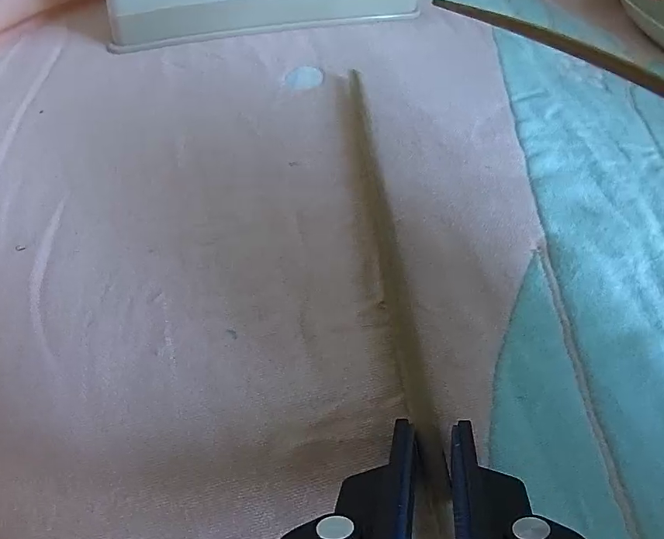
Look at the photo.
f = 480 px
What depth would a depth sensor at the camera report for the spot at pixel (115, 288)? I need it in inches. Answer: 5.9 in
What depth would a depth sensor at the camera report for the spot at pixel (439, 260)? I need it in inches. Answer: 6.3 in
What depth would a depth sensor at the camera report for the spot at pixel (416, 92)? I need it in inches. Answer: 8.5 in
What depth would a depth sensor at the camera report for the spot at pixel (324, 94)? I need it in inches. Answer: 8.4 in
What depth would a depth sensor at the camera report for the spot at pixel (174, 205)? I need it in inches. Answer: 6.7 in
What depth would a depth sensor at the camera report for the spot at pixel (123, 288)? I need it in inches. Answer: 5.9 in
